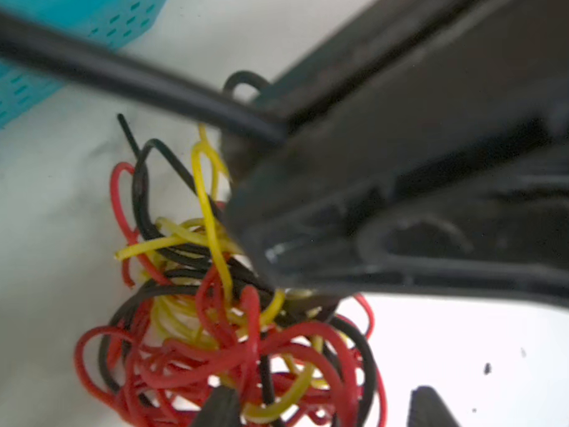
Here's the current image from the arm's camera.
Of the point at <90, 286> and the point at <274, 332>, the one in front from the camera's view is the point at <274, 332>.
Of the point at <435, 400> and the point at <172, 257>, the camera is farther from the point at <172, 257>.
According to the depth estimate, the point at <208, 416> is 8.7 cm from the camera.
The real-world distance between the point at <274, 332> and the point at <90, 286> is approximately 9.9 cm.
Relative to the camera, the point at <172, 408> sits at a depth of 16.2 cm.
